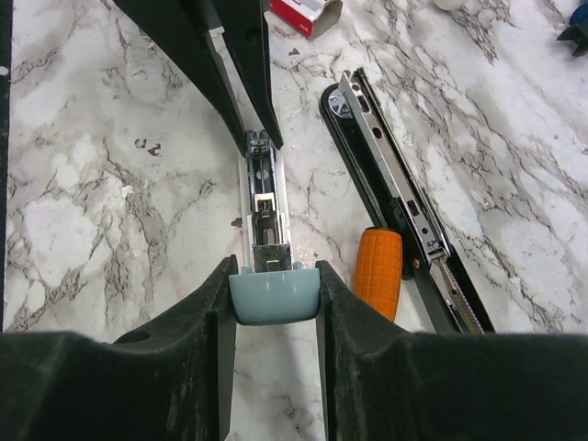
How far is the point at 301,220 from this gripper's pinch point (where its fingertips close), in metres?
0.093

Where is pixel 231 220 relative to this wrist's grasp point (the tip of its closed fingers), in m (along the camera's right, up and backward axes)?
(-0.036, 0.021, -0.086)

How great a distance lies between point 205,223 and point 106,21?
0.632ft

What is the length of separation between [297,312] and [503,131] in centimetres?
25.3

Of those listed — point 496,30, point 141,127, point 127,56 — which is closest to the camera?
point 141,127

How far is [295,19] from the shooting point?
0.952ft

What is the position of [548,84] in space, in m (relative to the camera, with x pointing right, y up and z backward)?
(0.215, 0.119, -0.305)

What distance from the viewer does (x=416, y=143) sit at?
0.885 ft

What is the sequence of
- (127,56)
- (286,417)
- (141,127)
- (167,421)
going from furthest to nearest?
1. (127,56)
2. (141,127)
3. (286,417)
4. (167,421)

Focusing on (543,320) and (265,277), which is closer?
(265,277)

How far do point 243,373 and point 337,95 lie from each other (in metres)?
0.200

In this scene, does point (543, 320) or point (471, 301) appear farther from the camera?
point (543, 320)

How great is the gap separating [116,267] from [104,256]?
11 millimetres

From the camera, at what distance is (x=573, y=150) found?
0.282 metres

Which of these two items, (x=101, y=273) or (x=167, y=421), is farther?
(x=101, y=273)

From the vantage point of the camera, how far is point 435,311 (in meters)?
0.212

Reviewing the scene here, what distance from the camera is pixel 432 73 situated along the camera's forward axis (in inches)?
11.66

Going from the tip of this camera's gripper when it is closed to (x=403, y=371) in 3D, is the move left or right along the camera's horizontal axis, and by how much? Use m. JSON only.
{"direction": "right", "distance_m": 0.018}

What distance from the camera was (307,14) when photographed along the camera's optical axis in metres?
0.281

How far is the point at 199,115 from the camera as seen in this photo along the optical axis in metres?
0.260

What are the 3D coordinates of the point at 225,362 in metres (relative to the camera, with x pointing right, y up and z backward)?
(-0.020, -0.039, -0.101)

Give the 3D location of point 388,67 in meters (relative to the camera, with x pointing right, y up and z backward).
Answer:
(0.075, 0.128, -0.294)

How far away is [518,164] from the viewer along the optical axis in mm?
272

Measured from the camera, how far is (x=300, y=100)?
0.274 meters

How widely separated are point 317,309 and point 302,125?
177 mm

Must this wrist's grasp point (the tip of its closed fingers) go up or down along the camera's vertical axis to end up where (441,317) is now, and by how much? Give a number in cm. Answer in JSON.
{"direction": "down", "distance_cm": 3.5}

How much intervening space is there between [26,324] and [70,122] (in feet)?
0.447
